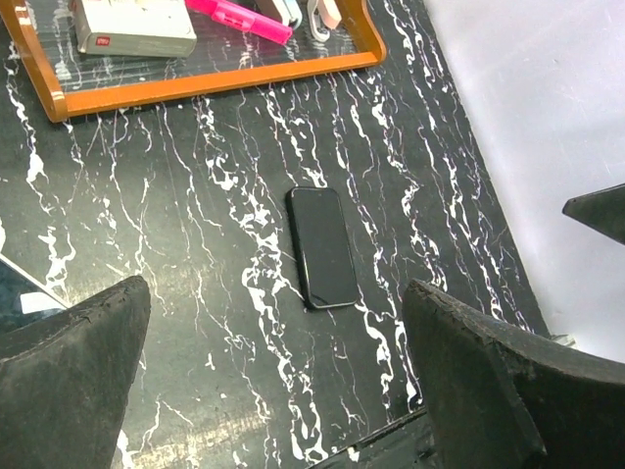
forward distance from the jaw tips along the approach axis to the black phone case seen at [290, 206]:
27.5 centimetres
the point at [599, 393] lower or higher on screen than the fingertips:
Lower
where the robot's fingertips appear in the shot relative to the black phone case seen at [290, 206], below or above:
Below
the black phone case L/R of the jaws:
Right
